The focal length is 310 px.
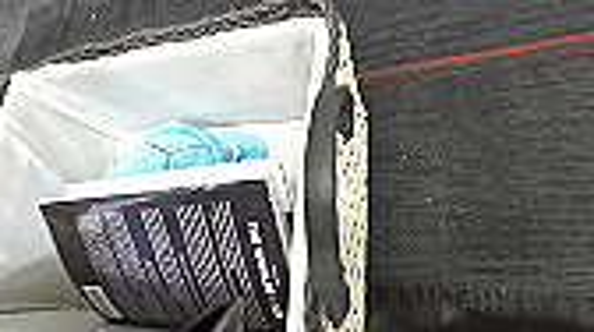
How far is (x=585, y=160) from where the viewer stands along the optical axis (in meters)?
0.278

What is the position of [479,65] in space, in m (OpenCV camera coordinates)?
(0.211, -0.114, 0.339)

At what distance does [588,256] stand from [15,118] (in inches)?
22.78

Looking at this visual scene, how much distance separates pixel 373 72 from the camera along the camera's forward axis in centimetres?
38.3

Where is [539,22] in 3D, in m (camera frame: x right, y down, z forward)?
(0.271, -0.158, 0.330)

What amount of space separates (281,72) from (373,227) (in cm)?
18.4

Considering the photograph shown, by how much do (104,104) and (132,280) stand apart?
21.8 centimetres

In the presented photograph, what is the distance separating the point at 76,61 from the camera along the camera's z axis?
12.27 inches

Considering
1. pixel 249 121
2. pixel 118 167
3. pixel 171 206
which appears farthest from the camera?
pixel 249 121

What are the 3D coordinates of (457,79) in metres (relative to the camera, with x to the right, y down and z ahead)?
(0.189, -0.100, 0.343)

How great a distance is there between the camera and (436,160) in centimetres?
32.4

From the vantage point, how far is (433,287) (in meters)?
0.289

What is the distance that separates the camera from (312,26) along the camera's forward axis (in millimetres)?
219

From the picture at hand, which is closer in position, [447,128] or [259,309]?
[259,309]

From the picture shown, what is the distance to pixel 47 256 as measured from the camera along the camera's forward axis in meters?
0.373

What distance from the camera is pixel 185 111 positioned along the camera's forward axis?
374 millimetres

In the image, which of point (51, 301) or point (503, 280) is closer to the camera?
point (503, 280)

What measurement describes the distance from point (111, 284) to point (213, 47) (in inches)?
9.80

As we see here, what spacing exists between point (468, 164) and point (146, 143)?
34.3cm

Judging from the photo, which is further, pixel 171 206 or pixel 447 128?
pixel 447 128

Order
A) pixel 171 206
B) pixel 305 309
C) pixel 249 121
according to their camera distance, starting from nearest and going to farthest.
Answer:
pixel 305 309 < pixel 171 206 < pixel 249 121

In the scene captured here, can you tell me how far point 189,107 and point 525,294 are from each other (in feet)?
1.254

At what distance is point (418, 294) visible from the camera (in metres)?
0.292
